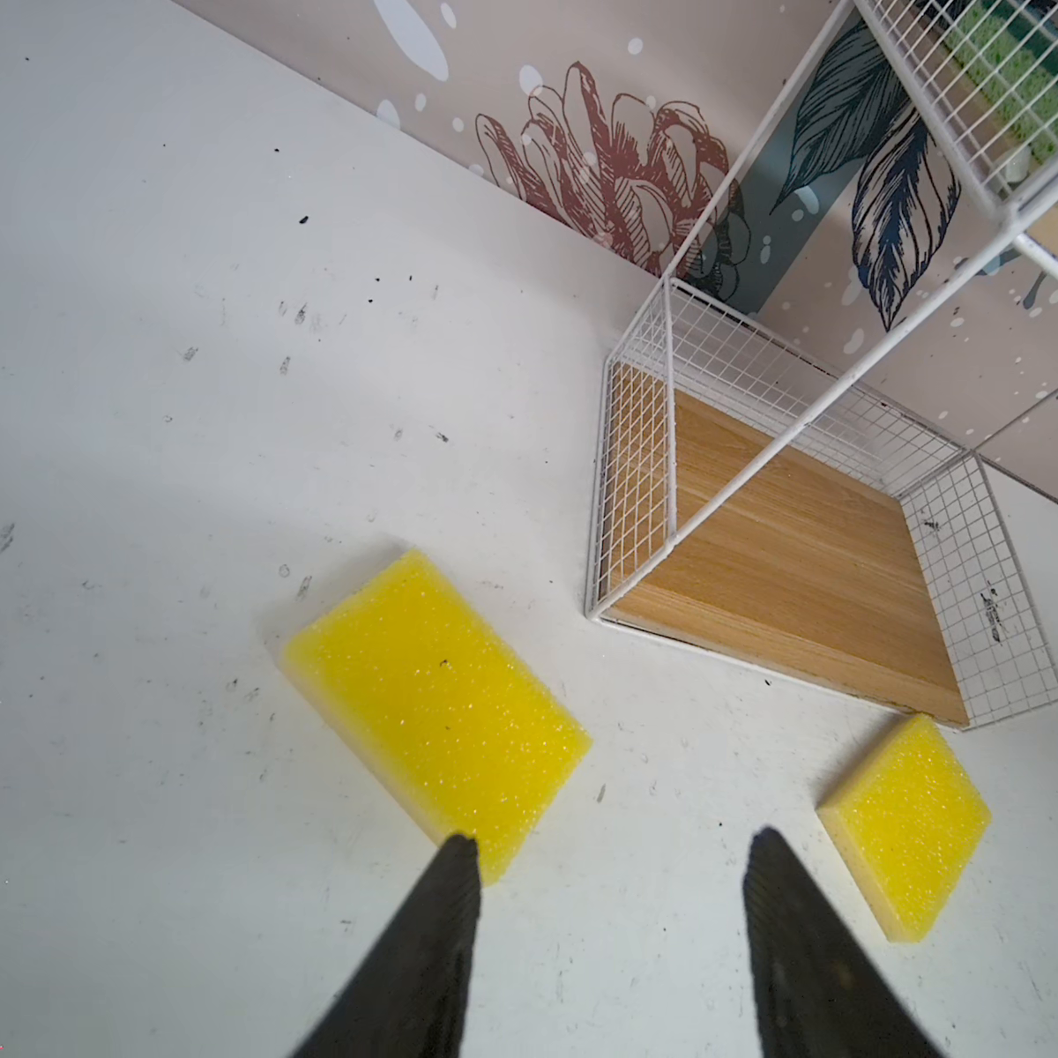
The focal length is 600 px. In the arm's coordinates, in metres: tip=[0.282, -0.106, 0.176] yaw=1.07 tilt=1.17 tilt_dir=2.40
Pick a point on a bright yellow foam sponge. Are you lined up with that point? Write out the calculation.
Bright yellow foam sponge: pixel (405, 670)
Going straight down, the gripper lands at: (374, 936)
Error right in the picture ≈ -0.011 m, ignoring height (the point only appears right of the landing spot because of the viewpoint)
Error up in the picture ≈ 0.082 m
Picture right, in the arm's axes = (cos(yaw), sin(yaw)) = (cos(1.07), sin(1.07)) = (0.480, 0.877)
Picture up, in the arm's axes = (-sin(yaw), cos(yaw)) = (-0.877, 0.480)
Move = error right · picture right + error up · picture up = -0.011 · (0.480, 0.877) + 0.082 · (-0.877, 0.480) = (-0.077, 0.030) m
Target = tip + move = (0.282, -0.106) + (-0.077, 0.030) = (0.205, -0.076) m
Length of the move = √((-0.077)² + 0.030²) = 0.083 m
Lined up (within 0.02 m)? 0.083 ≥ 0.02, so no
